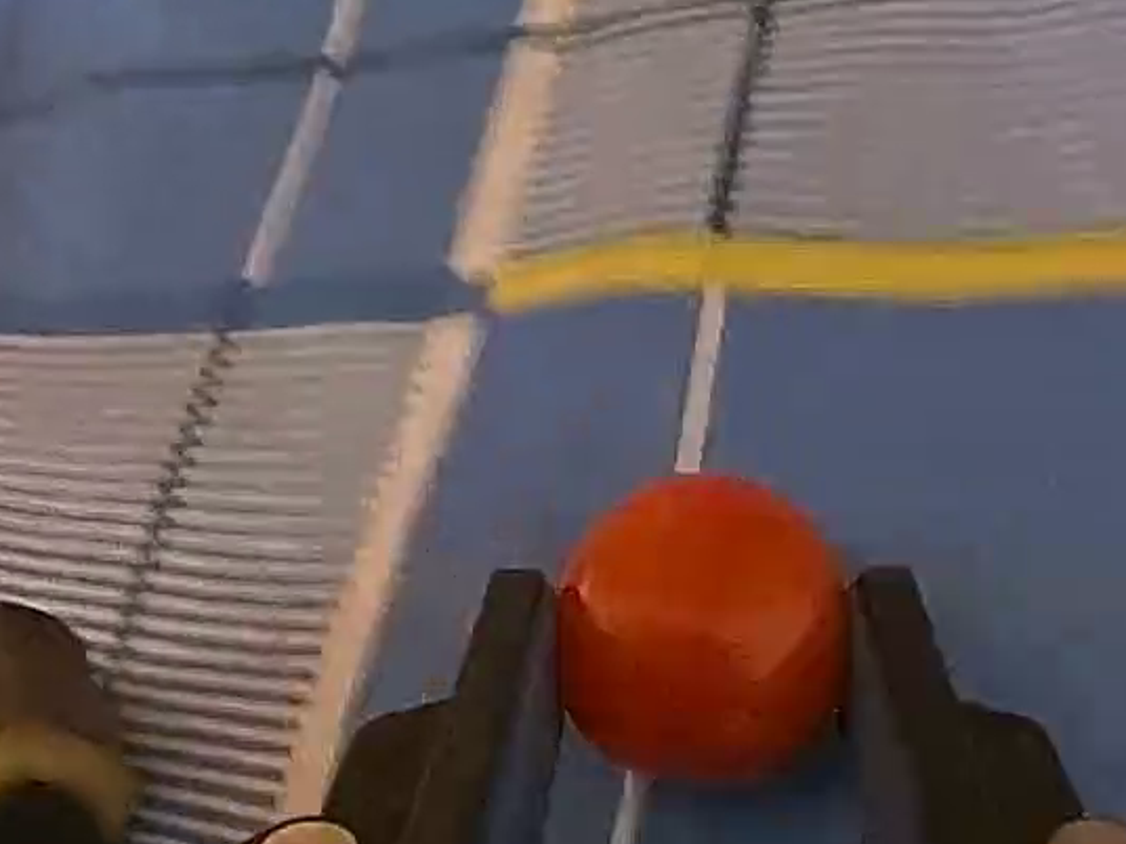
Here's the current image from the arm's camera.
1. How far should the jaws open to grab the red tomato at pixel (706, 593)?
For the red tomato at pixel (706, 593), the width is 2.5 centimetres.
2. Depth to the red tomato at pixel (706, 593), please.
From where the picture was taken, the red tomato at pixel (706, 593) is about 10.7 centimetres away.
